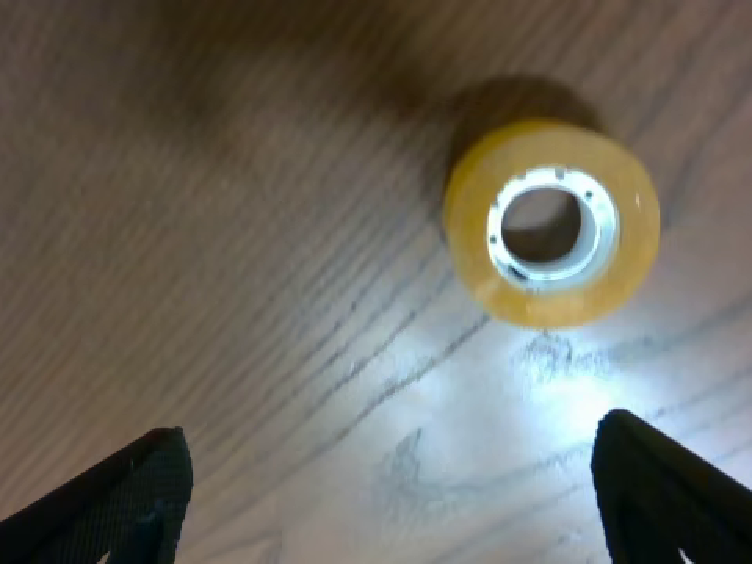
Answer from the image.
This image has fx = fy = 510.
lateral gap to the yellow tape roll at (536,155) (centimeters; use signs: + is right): +3.9
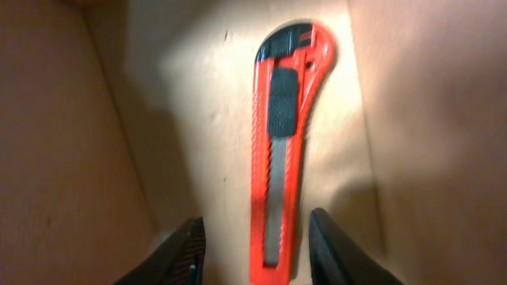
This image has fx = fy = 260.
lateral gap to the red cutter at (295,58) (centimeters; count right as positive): +2.0
